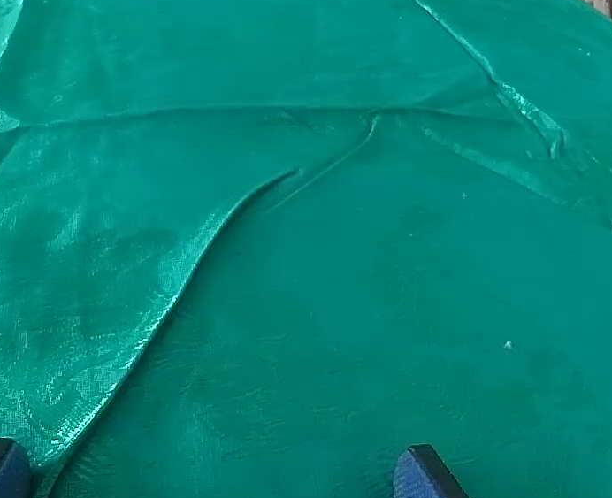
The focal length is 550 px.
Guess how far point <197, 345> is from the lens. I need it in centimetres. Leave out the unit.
13.6
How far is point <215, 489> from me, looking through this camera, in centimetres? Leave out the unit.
11.1
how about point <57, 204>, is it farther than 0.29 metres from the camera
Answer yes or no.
no
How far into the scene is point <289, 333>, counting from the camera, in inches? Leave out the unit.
5.6
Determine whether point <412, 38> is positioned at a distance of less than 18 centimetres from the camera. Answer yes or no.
no
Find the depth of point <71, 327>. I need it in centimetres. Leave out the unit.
13.3
